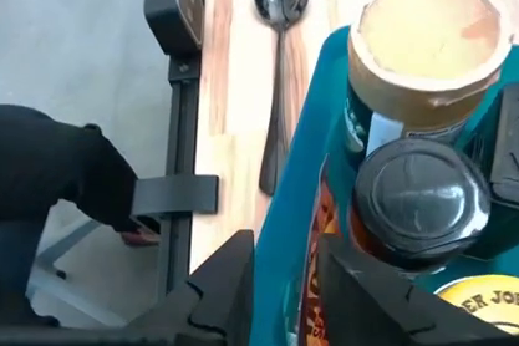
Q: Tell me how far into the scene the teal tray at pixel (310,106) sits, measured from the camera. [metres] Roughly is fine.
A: 0.20
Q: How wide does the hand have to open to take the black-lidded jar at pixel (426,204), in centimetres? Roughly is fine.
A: 4
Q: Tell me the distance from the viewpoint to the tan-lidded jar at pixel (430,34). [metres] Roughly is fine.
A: 0.15
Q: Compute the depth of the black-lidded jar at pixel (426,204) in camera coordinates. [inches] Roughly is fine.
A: 5
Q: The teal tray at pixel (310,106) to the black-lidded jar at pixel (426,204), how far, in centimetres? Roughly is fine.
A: 9
